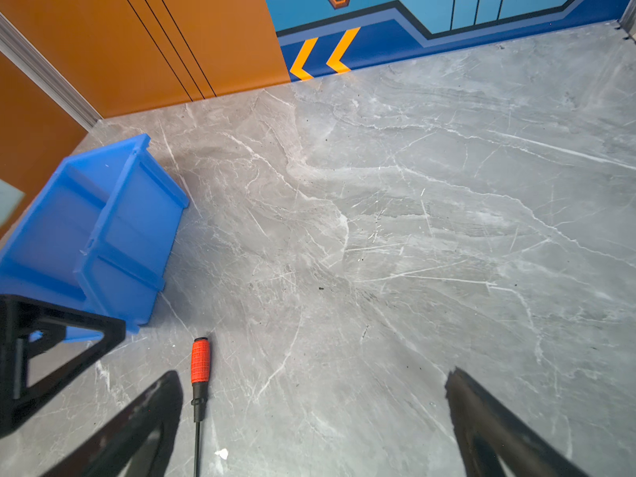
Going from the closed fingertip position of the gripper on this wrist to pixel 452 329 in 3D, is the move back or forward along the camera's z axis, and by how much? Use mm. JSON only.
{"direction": "forward", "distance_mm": 162}

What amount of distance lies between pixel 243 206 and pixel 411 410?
1.069 feet

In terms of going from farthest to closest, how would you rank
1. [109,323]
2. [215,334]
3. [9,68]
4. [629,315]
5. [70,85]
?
1. [70,85]
2. [9,68]
3. [215,334]
4. [629,315]
5. [109,323]

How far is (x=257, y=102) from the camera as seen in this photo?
0.559m

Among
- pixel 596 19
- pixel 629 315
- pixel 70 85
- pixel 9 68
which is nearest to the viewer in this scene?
pixel 629 315

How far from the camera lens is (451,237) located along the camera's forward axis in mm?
302

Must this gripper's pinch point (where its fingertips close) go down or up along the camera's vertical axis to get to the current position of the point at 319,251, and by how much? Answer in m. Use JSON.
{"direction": "up", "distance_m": 0.034}

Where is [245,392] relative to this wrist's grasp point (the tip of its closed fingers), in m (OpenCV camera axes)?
(-0.073, 0.100, 0.183)

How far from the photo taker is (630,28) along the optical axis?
417 millimetres

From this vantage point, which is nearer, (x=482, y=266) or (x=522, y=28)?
(x=482, y=266)

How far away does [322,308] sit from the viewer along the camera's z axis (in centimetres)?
30.1

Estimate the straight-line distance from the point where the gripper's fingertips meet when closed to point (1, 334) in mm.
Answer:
164

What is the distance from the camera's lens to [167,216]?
407 mm

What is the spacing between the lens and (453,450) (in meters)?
0.217

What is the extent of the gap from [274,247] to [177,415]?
0.270 m

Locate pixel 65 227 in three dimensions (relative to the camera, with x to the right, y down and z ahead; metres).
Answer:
(-0.369, -0.015, 0.385)

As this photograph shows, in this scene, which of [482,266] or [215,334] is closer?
[482,266]

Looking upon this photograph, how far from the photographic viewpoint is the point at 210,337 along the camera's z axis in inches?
12.56

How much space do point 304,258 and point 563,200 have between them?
0.293m

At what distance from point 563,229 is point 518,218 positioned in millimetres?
38

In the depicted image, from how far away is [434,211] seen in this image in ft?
1.063

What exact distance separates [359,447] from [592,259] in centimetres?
26.8

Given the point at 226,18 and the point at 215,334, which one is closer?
the point at 215,334

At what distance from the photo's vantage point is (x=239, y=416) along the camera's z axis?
0.268m

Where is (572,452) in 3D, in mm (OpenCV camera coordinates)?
(184, 145, 200)

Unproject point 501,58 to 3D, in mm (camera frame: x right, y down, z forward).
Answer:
(297, -273, 428)

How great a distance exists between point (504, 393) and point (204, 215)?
422 mm
